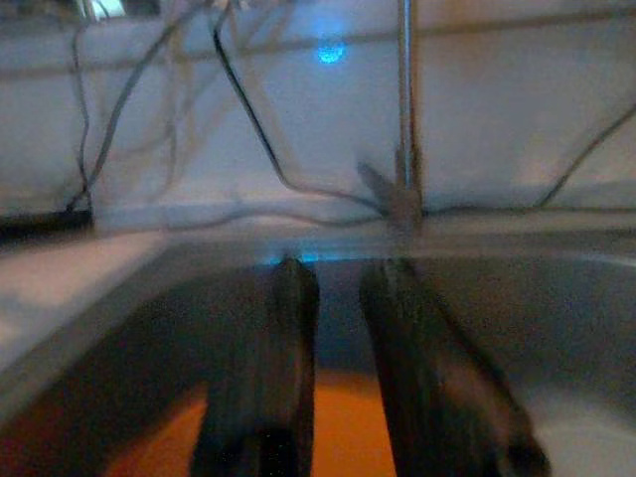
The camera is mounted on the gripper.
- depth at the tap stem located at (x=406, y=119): 39.3 centimetres
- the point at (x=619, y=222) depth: 38.7 centimetres
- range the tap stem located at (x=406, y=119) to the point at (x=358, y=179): 8.7 centimetres
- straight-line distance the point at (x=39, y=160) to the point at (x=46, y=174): 1.8 centimetres
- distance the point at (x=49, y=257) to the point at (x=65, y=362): 22.2 centimetres
